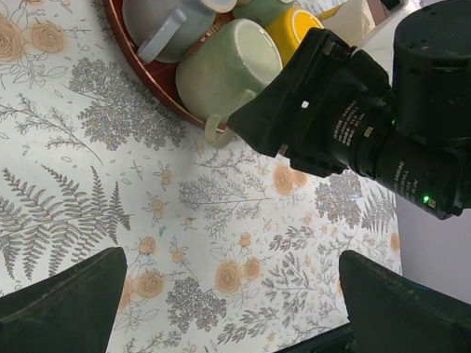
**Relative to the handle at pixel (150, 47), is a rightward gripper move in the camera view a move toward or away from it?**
away from

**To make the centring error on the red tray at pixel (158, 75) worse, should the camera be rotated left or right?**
right

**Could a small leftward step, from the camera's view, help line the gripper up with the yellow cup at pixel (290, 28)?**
no

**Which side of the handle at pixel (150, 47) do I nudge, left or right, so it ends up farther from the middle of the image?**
right

